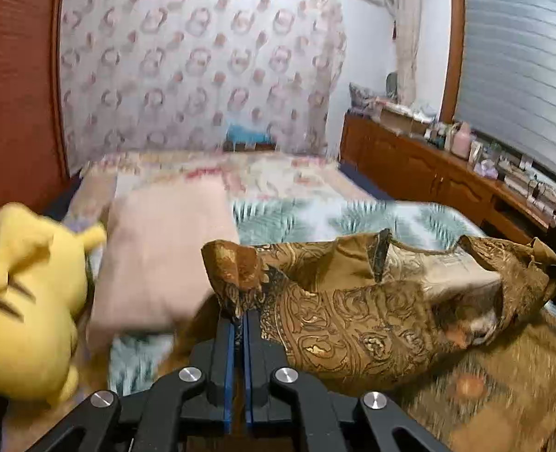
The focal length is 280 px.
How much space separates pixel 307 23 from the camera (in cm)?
180.8

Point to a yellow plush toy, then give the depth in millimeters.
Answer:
[16, 309], 271 millimeters

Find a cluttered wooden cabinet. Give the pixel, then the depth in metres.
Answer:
(454,175), 1.432 metres

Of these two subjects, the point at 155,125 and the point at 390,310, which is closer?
the point at 390,310

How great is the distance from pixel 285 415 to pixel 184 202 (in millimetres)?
302

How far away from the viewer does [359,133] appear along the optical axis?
7.297ft

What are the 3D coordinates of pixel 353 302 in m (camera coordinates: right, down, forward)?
(0.043, 0.041, 0.152)

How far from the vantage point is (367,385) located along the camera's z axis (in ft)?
0.40

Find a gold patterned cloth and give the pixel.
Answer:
(491, 401)

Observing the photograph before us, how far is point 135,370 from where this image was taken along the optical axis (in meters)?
0.17

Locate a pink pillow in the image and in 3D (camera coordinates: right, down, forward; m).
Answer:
[164,258], at (-0.106, 0.030, 0.253)

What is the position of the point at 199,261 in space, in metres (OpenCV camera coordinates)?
(-0.073, 0.032, 0.256)

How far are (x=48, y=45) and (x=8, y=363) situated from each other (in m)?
1.09

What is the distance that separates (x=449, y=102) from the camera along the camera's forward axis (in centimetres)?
174.7

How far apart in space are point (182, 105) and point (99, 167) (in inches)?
38.12

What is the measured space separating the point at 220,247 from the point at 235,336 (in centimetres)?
4.4

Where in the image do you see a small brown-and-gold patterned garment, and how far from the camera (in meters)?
[362, 313], 0.147 meters

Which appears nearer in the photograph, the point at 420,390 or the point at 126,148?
the point at 420,390

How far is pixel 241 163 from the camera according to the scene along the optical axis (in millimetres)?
1415

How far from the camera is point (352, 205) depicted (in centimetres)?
48.8

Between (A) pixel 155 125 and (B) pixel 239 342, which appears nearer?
(B) pixel 239 342

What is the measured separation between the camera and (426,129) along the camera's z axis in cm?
178.7
